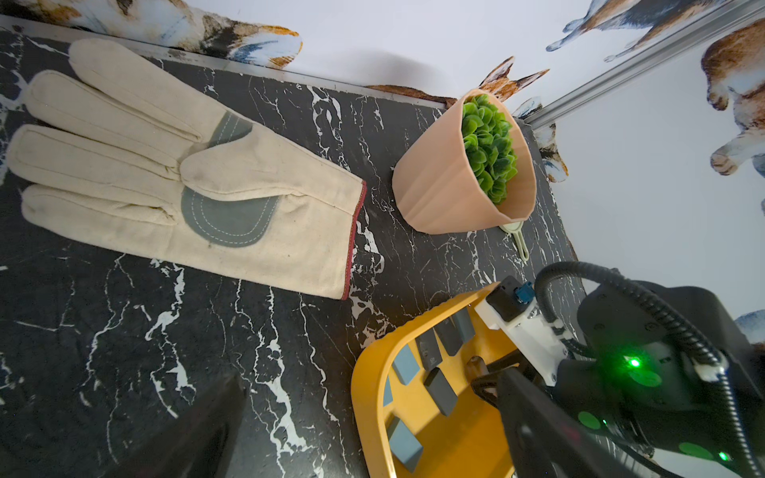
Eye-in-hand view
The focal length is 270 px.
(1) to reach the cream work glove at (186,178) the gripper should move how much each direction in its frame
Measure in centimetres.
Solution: Left 14.3 centimeters; up 3.1 centimeters; forward 13.8 centimeters.
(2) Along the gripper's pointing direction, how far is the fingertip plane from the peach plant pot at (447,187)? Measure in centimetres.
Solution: ~18.4 centimeters.
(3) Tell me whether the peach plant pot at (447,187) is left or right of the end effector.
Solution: Right.
